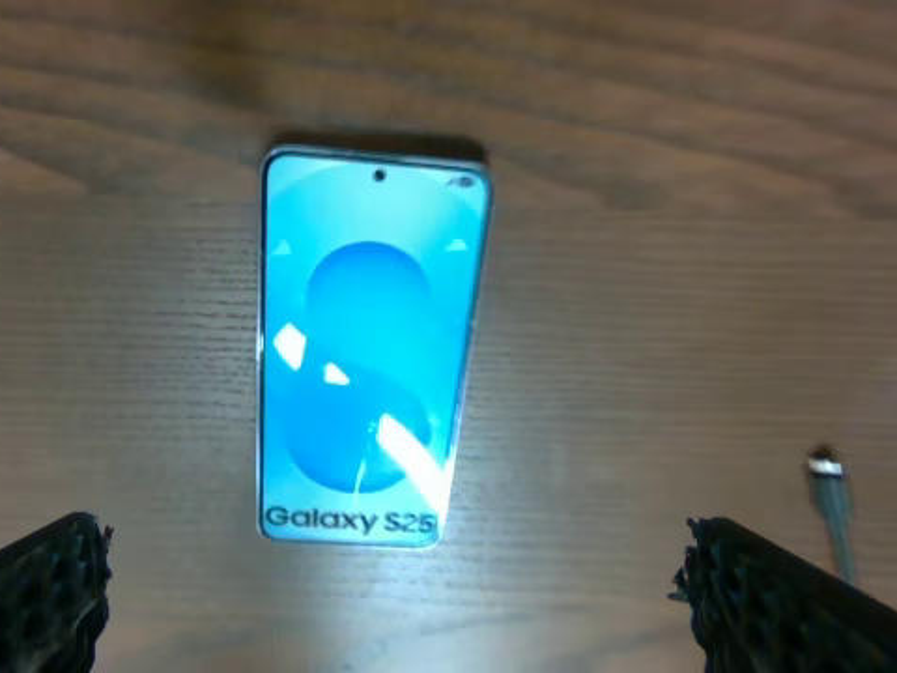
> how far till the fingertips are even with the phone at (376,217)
around 11.1 centimeters
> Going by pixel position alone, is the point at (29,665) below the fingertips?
yes
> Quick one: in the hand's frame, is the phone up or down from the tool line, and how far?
2.4 centimeters up
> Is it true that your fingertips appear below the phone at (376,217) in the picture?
yes
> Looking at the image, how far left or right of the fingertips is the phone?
0.5 centimeters left
